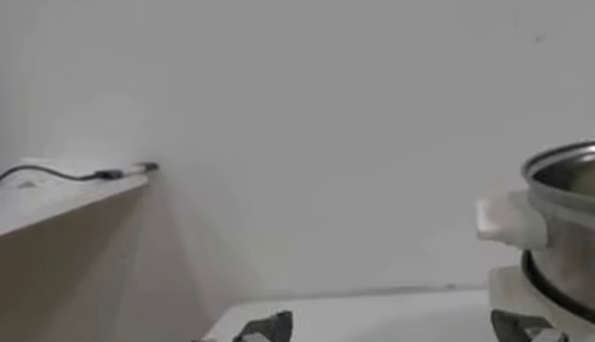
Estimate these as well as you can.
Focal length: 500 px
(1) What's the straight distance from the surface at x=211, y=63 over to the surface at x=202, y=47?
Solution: ~0.9in
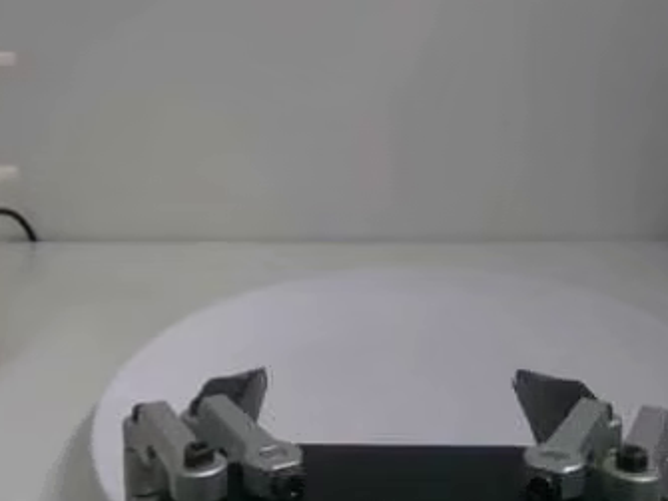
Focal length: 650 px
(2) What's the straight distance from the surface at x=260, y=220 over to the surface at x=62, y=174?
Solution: ~8.1in
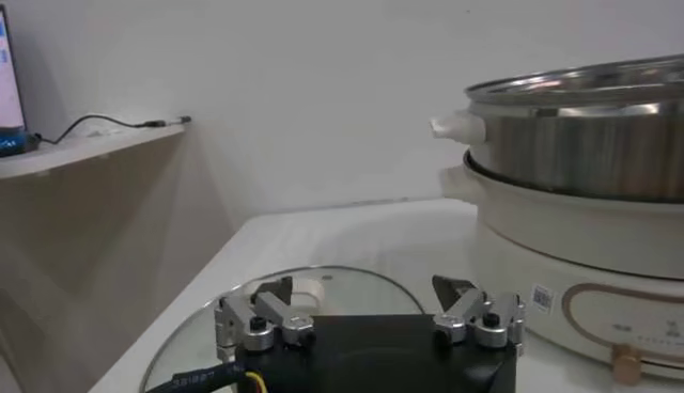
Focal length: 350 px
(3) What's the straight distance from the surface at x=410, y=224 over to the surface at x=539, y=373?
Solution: ~13.0in
